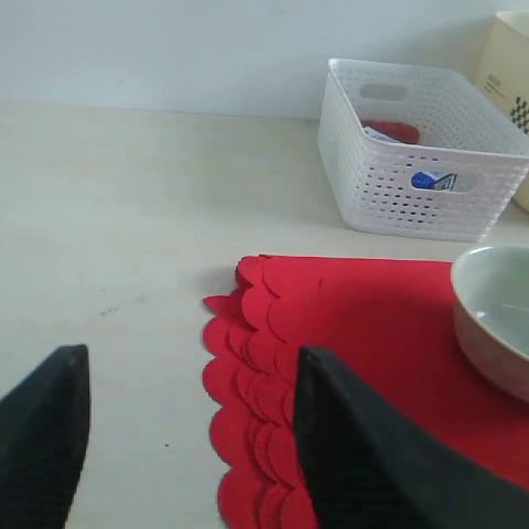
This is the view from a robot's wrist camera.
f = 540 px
> What distance along the pointing axis separates the jaws from the red cloth @ (378, 311)?
(1) 11.6 cm (2) 24.7 cm (3) 36.2 cm (4) 16.9 cm
2
> Which side of the fingers is the bowl @ (498, 281) on, and how far over?
(1) left: 21.2 cm (2) right: 21.2 cm
2
> In this picture, the red cloth @ (378, 311) is left of the gripper or right?
(1) right (2) left
1
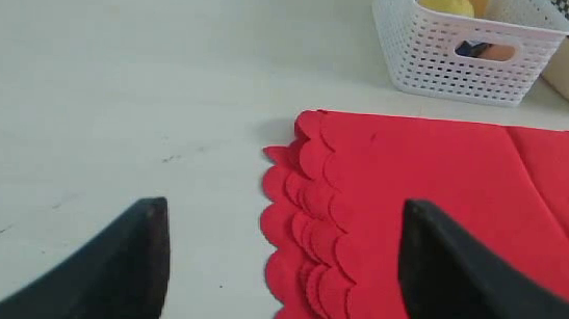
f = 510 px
> What distance along the pointing axis separates the jaws from the red cloth @ (338, 186)?
(1) 11.0 cm (2) 22.1 cm (3) 5.4 cm
2
> Which side of the fingers is the red cloth @ (338, 186) on, and how far over?
(1) right: 3.7 cm (2) left: 3.7 cm
1
